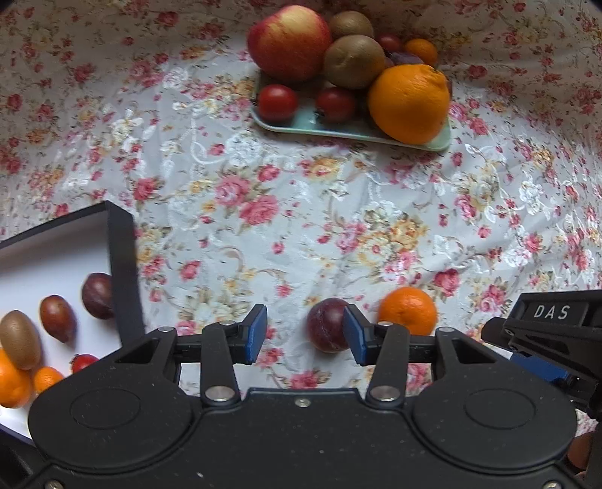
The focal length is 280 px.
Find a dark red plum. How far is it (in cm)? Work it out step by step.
Pixel: (326, 325)
Edge pixels: (327, 298), (327, 353)
Size in the image = 353 - 298 = 55 px
Real size ≈ 3.5 cm
Distance from the camera = focal length · real size / size in the image = 280 · 3.5 / 55 = 17.8 cm
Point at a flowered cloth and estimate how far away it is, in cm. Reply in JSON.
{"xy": [301, 211], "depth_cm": 20.8}
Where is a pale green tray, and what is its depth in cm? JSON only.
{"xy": [339, 130], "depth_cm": 22.0}
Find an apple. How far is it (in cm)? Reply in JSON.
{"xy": [289, 43], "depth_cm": 17.5}
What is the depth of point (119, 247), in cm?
16.8
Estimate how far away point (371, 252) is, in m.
0.202
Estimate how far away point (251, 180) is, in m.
0.212
